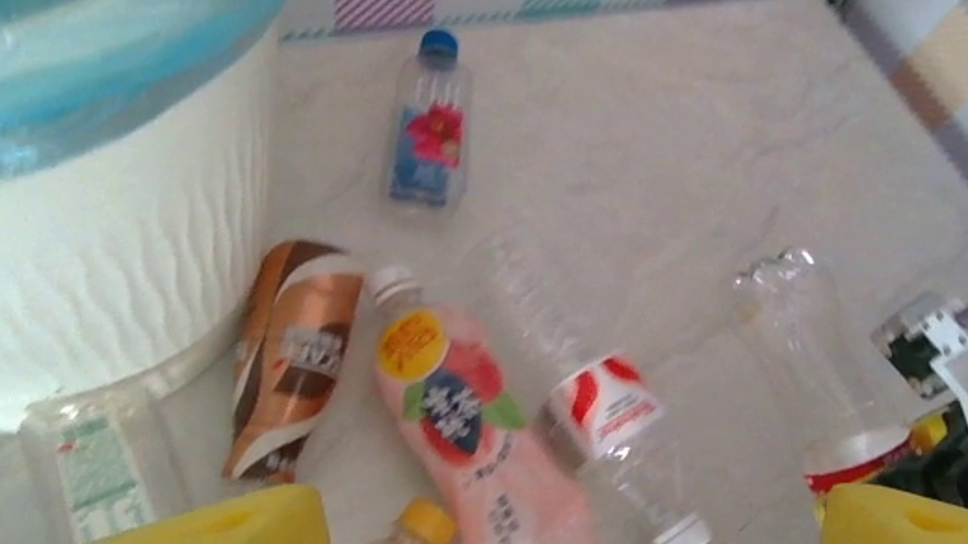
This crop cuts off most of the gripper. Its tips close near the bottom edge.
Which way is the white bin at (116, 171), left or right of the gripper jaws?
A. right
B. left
B
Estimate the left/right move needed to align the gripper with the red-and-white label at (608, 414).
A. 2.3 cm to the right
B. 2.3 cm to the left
A
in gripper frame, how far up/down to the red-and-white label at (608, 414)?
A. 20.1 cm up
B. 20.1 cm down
B
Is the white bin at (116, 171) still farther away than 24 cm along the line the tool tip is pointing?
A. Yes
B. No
B
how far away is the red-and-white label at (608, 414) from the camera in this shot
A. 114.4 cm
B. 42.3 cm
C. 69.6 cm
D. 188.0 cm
B
